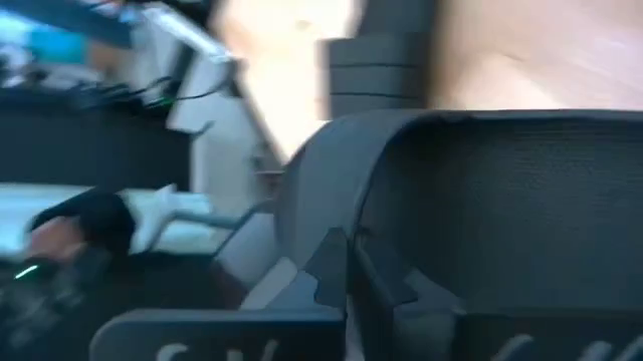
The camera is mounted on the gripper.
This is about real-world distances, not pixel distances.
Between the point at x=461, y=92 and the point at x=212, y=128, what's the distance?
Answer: ~18.3 inches
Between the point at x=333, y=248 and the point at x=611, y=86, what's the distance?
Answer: ~8.9 inches
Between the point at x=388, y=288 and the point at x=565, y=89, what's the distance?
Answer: ~9.1 inches
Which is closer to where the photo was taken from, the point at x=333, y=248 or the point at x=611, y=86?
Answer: the point at x=333, y=248
